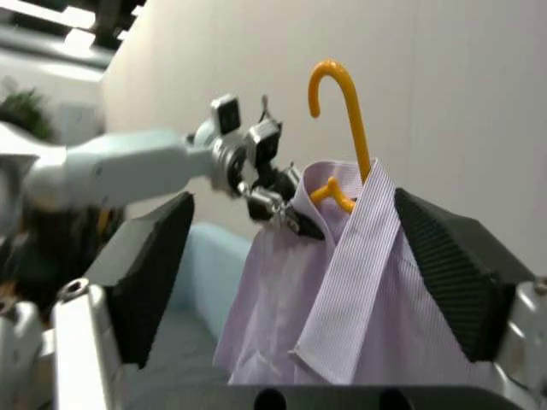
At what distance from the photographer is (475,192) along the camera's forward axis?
55.7cm

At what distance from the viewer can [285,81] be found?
928 millimetres

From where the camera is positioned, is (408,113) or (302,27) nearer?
(408,113)

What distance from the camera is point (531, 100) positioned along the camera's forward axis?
0.481 meters

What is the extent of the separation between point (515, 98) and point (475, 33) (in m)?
0.119

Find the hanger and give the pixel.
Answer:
(356, 120)

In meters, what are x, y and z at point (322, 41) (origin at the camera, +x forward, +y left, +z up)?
(0.809, -0.151, 0.362)

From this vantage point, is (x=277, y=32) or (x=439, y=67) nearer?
(x=439, y=67)

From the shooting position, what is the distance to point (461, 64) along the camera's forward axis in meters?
0.549

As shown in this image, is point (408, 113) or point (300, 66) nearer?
point (408, 113)

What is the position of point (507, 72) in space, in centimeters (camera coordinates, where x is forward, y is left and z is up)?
(49.9, -43.0, 18.3)

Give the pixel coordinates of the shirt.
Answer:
(342, 316)

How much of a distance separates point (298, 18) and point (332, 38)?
153mm

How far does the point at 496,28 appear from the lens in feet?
1.657

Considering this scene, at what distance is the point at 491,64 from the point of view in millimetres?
515

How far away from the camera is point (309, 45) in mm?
844

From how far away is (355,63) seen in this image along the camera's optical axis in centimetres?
72.8

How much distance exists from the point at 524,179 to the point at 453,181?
0.112 m

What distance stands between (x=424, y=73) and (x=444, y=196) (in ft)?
0.674
